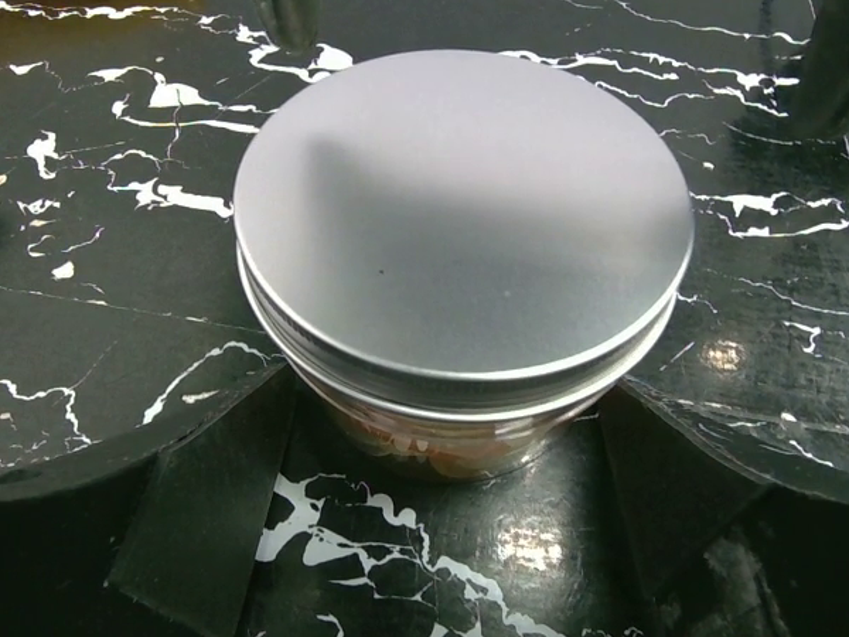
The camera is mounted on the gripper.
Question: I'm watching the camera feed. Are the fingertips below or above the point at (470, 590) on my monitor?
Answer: Above

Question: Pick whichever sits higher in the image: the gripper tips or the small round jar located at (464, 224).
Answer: The small round jar located at (464, 224)

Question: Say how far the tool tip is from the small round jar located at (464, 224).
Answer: Approximately 6.6cm

